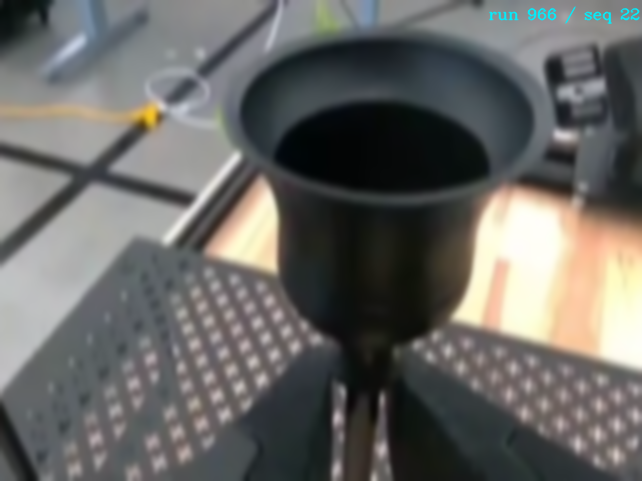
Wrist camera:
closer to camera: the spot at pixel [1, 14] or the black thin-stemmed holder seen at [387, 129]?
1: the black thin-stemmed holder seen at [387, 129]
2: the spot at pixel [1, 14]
1
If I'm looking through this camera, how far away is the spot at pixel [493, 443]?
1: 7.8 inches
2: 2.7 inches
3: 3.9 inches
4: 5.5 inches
2
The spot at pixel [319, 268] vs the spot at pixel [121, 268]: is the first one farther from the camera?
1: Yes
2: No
2
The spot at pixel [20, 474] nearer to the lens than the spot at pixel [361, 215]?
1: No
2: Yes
1
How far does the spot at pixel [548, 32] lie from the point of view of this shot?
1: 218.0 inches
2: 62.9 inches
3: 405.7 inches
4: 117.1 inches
4
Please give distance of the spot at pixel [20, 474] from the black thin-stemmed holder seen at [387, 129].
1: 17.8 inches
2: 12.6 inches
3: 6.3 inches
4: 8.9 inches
3
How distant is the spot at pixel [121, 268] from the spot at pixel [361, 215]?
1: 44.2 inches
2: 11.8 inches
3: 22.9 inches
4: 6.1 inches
2
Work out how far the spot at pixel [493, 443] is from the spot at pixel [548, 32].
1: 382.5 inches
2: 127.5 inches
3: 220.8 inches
2
